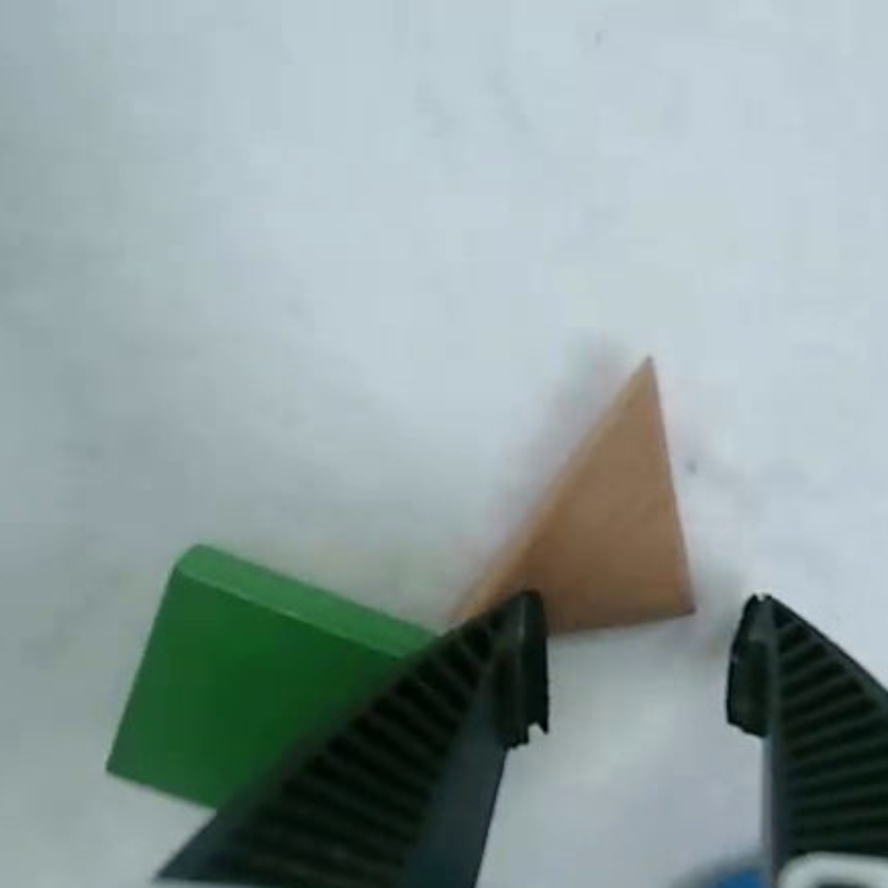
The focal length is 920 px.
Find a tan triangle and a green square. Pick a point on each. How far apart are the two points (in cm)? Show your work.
Tan triangle: at (601, 546), depth ≈ 13.7 cm
Green square: at (256, 654), depth ≈ 13.2 cm
Offset across the image ≈ 5.1 cm
Depth offset = 13.7 − 13.2 = 0.5 cm
Straight-line distance = √(offset across the image² + depth offset²) = √(5.1² + 0.5²) = 5.1 cm
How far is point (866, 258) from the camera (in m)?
0.125
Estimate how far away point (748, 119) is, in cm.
12.0
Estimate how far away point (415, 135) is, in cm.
12.2
